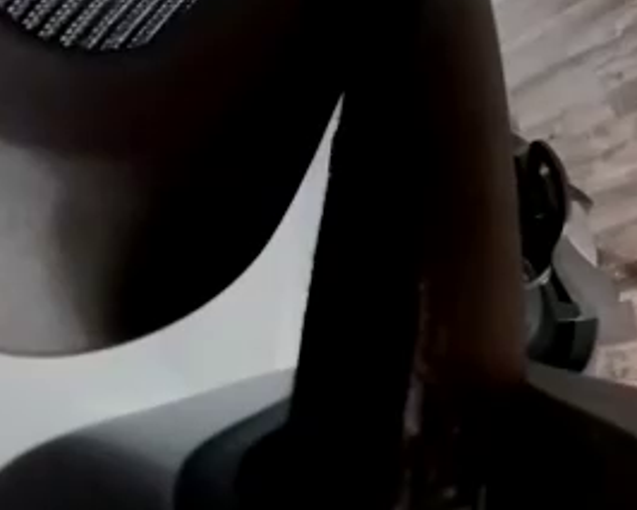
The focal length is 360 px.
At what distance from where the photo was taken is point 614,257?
28.68 inches

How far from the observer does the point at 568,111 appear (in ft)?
2.86

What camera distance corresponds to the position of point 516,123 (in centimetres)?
103.5

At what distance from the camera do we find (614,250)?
731mm

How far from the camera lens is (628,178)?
70.6 centimetres

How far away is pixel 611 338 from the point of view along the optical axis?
28.11 inches

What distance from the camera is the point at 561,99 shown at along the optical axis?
894mm

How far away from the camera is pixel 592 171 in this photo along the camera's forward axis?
796 millimetres

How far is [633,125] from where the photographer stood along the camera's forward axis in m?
0.70

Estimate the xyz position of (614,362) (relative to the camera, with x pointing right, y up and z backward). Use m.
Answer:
(0.696, -0.303, -0.700)
